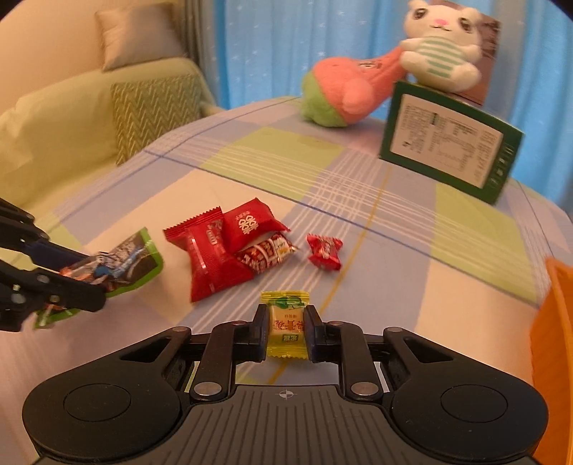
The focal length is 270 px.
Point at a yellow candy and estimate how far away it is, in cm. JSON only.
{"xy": [287, 322], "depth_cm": 13.4}
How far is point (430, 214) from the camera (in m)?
0.277
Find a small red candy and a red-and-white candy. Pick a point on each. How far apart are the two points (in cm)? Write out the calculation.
Small red candy: pixel (324, 252), depth: about 20.3 cm
Red-and-white candy: pixel (267, 254), depth: about 20.4 cm
Offset across the image: about 4.3 cm
Depth offset = 20.4 - 20.3 = 0.1 cm
Distance = sqrt(offset across the image^2 + depth offset^2) = sqrt(4.3^2 + 0.1^2) = 4.3 cm
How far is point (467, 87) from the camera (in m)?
0.255
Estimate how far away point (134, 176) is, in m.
0.307
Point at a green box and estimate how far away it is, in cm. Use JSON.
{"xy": [451, 154], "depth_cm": 30.7}
